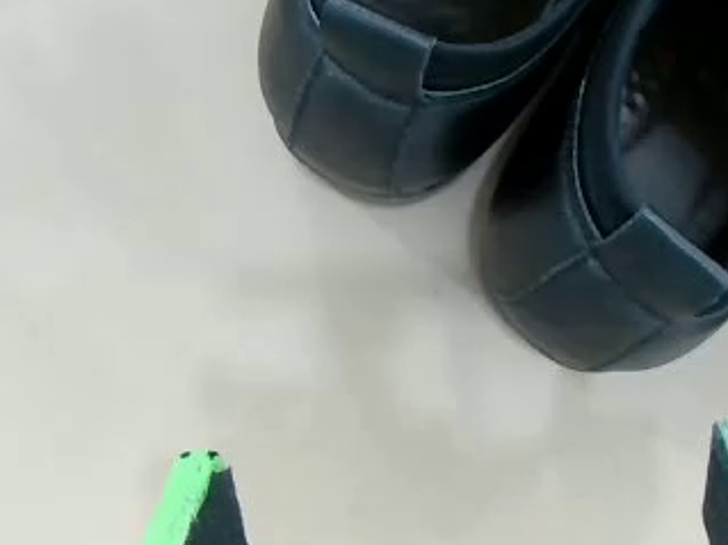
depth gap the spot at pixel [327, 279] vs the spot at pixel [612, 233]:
89 millimetres
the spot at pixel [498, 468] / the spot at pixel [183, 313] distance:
106 millimetres
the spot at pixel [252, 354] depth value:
246 millimetres
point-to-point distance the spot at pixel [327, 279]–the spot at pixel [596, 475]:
103 millimetres
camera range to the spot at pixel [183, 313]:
247 millimetres
